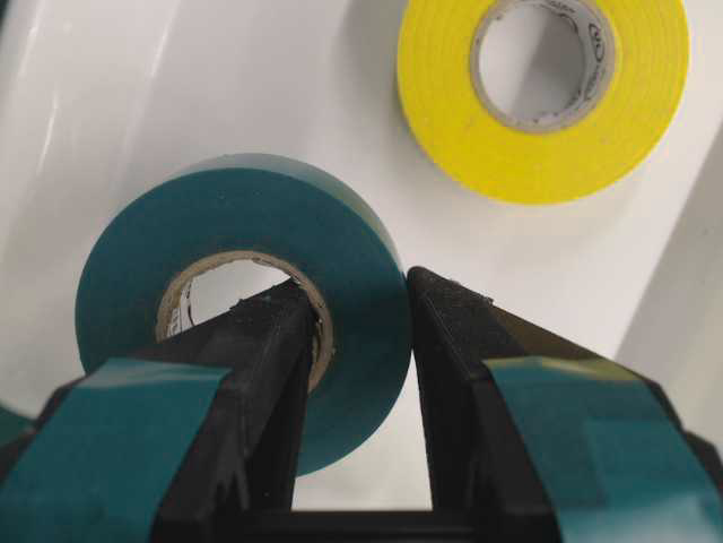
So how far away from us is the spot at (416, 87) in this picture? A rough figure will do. 0.19 m
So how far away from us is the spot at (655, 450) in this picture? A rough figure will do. 0.07 m
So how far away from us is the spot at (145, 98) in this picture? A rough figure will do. 0.21 m
